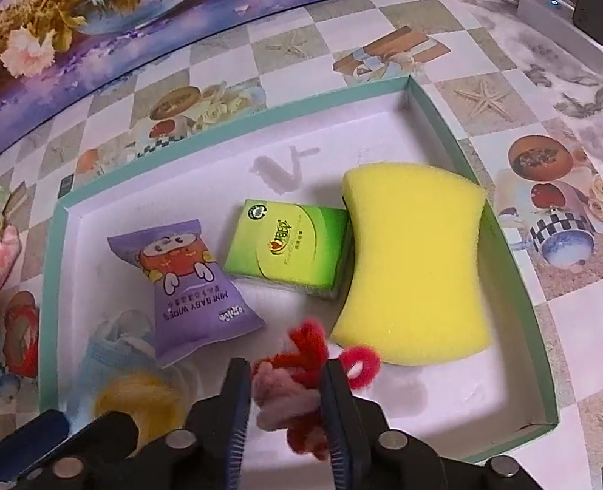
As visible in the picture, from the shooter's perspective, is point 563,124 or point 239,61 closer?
point 563,124

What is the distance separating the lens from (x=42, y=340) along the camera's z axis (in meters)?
0.21

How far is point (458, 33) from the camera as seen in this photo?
0.28m

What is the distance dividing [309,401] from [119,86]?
40.1cm

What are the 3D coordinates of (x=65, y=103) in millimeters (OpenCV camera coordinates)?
(-294, -186, 379)

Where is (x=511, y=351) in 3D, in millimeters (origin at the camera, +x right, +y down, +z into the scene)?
(112, 54, 169)

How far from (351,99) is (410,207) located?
11.1 cm

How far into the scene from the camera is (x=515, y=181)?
0.21m

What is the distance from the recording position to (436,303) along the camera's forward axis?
15.9 cm

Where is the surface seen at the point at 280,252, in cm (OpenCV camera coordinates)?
(-1.1, 0.4, 19.8)

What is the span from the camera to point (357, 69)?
0.28 m

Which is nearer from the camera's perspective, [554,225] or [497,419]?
[497,419]

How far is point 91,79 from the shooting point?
1.206ft

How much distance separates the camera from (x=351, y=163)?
0.799 ft

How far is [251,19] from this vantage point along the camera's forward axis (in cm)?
35.6

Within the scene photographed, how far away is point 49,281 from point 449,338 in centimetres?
26.7

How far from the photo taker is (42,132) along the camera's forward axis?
1.245 ft

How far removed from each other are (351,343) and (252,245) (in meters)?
0.08

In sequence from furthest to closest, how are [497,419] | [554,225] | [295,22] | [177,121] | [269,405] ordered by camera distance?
[295,22] → [177,121] → [554,225] → [497,419] → [269,405]

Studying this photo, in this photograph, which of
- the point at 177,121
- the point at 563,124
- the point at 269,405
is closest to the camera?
the point at 269,405

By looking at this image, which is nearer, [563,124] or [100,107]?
[563,124]

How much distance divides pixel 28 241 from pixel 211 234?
8.52 inches

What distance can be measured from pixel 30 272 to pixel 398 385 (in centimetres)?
32.3
